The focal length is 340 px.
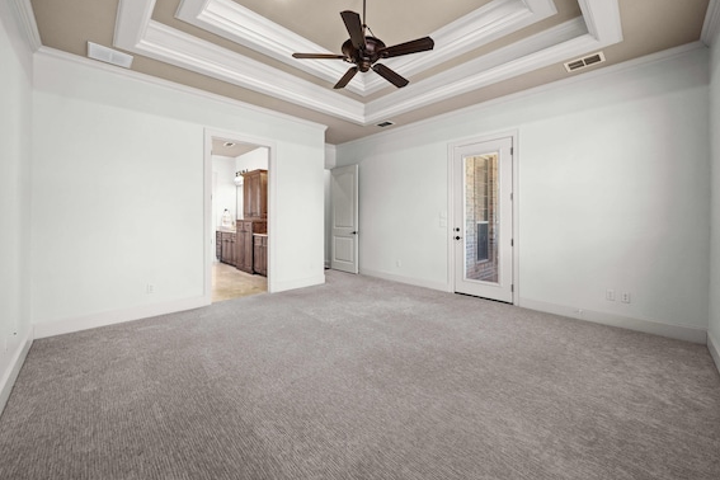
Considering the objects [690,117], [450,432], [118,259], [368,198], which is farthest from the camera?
[368,198]

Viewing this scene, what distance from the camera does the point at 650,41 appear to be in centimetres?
302

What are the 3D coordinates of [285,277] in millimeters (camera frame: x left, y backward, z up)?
(1184, -5332, -587)

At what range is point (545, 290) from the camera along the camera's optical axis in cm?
415

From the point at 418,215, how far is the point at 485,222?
118cm

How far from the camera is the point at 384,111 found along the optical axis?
5.06 m

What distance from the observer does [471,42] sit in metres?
3.49

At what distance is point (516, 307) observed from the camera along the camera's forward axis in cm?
431

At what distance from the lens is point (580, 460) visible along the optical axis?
5.38 ft

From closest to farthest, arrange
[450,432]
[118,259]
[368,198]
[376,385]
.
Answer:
[450,432] → [376,385] → [118,259] → [368,198]

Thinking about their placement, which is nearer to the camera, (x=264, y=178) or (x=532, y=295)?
(x=532, y=295)

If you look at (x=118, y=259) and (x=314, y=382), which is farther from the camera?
(x=118, y=259)

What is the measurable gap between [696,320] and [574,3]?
3105 millimetres

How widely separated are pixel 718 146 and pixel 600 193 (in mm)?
1030

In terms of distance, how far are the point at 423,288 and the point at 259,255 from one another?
3279 millimetres

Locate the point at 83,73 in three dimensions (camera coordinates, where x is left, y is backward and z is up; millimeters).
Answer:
(2852, -3443, 1725)

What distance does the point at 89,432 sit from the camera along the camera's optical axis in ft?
6.07

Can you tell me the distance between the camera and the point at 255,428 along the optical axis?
6.21 ft

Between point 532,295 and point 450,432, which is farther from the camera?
point 532,295

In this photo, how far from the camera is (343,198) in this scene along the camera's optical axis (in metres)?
6.90

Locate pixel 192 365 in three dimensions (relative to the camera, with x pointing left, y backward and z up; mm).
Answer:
(1322, -2684, -984)

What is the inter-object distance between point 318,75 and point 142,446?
159 inches

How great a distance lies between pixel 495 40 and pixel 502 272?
2.81m
